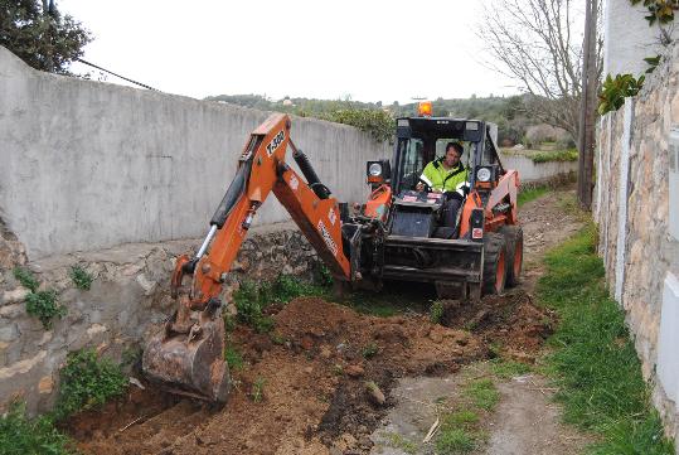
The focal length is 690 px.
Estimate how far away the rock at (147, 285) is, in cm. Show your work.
Edge pixels: (135, 278), (154, 290)
Physical size ≈ 18.3 cm
Size in the image = sqrt((154 - 135)^2 + (290 - 278)^2) = 22 px
Distance from the camera = focal length * physical size / size in the image = 690 * 18.3 / 22 = 574.0 cm
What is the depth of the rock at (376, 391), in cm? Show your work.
Edge pixels: (369, 381), (382, 405)
Physical size ≈ 22.9 cm
Size in the image = sqrt((382 - 369)^2 + (405 - 381)^2) = 27 px
Distance from the camera = focal length * physical size / size in the image = 690 * 22.9 / 27 = 585.2 cm
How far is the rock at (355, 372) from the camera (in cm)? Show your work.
Edge pixels: (344, 371), (364, 371)
Physical size ≈ 17.9 cm
Size in the image = 364 - 344 = 20 px
Distance from the camera = focal length * physical size / size in the image = 690 * 17.9 / 20 = 617.5 cm
